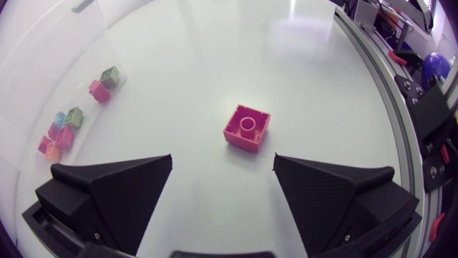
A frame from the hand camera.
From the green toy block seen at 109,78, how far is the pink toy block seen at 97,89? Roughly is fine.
28 mm
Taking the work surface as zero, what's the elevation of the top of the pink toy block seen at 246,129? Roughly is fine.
22 mm
